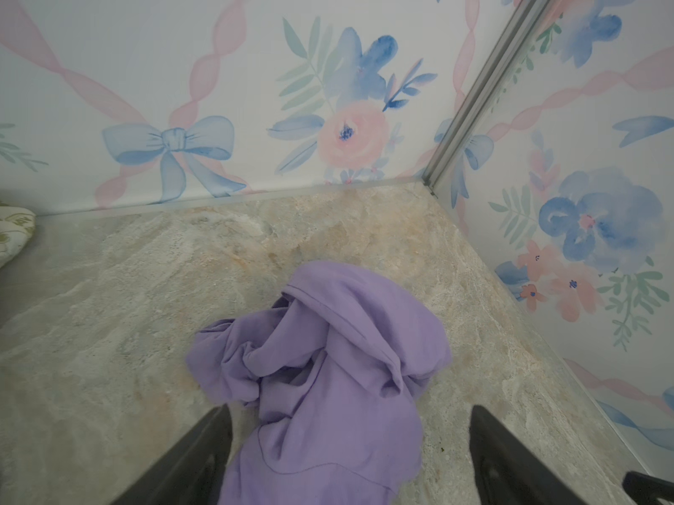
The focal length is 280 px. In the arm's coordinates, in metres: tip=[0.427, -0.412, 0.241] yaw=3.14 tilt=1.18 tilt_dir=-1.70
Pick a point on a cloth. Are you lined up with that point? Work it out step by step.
Cloth: pixel (334, 358)
Spot straight below the gripper: (283, 474)
Offset right in the image ≈ 0.028 m
Offset up in the image ≈ 0.072 m
Image right, in the arm's axes = (cos(yaw), sin(yaw)) = (cos(3.14), sin(3.14)) = (-1.000, 0.002)
Image up, in the arm's axes = (-sin(yaw), cos(yaw)) = (-0.002, -1.000)
Move = offset right · image right + offset up · image up = 0.028 · (-1.000, 0.002) + 0.072 · (-0.002, -1.000) = (-0.028, -0.072) m
Target = tip + move = (0.427, -0.412) + (-0.028, -0.072) = (0.399, -0.484) m
Length of the move = √((-0.028)² + (-0.072)²) = 0.077 m
Lined up (within 0.02 m)? 0.077 ≥ 0.02, so no
